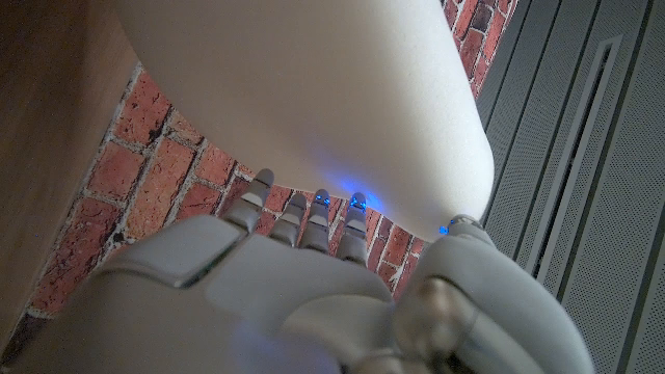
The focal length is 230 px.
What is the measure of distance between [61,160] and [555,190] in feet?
5.36

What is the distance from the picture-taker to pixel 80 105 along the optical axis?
31.0 cm

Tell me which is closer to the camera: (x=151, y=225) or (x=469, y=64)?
(x=151, y=225)

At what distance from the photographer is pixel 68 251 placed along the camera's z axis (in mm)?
397

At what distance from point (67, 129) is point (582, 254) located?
1.55 meters

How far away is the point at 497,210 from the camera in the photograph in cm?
128.0

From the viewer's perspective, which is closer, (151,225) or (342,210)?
(151,225)

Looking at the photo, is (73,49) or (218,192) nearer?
(73,49)

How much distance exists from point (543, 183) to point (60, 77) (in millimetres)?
1618

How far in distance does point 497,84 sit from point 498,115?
24.7 cm

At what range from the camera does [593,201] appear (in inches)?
39.04

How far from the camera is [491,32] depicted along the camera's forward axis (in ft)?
2.64

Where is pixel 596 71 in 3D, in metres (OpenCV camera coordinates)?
(1.303, -0.575, 1.162)

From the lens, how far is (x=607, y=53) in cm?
115.9

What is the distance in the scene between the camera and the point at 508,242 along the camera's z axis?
1179mm

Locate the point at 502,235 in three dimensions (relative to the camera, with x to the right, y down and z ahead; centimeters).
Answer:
(86.9, 19.5, 121.6)

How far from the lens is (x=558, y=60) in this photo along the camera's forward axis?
1.34 meters

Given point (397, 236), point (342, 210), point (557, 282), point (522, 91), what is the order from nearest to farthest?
point (342, 210) < point (397, 236) < point (557, 282) < point (522, 91)

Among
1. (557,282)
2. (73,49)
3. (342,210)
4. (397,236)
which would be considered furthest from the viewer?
(557,282)

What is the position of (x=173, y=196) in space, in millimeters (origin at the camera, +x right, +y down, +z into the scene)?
(-321, 3, 453)

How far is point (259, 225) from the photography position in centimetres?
52.4

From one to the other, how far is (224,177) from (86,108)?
0.701ft
